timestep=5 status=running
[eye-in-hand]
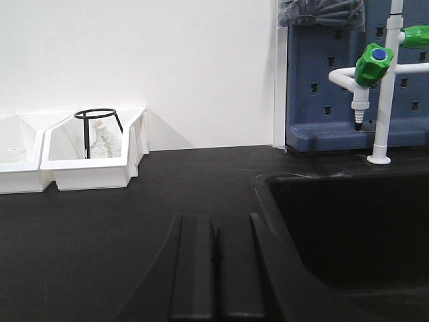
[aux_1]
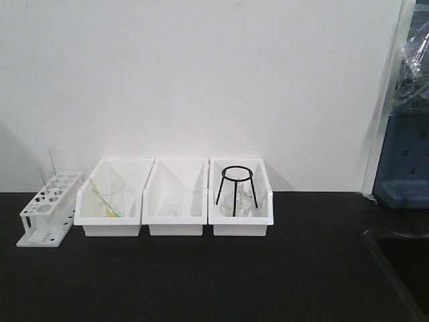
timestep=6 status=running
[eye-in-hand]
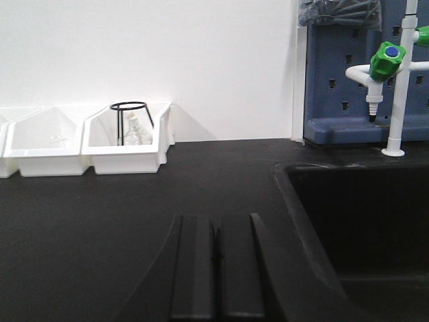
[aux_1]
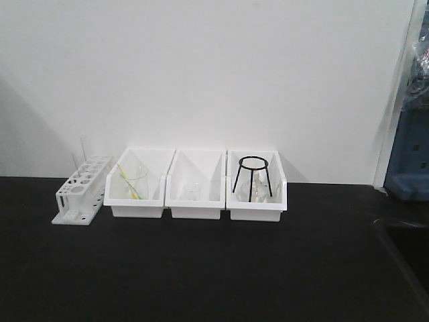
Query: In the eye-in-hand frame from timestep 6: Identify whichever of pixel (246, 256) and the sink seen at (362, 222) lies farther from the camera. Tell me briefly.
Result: That would be the sink seen at (362, 222).
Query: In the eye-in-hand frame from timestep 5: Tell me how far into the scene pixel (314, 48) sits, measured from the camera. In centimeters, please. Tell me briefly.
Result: Approximately 73.1cm.
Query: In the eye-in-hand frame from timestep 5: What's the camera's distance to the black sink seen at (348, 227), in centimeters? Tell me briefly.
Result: 65.4cm, roughly.
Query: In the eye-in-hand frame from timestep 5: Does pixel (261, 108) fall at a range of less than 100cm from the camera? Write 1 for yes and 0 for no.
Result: 1
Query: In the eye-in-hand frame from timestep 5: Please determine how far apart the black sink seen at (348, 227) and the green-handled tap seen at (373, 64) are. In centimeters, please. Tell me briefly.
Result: 35.1cm or so.
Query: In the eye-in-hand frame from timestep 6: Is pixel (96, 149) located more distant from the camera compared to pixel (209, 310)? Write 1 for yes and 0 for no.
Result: 1
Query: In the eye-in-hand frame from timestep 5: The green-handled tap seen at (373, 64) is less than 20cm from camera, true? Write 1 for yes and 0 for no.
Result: 0
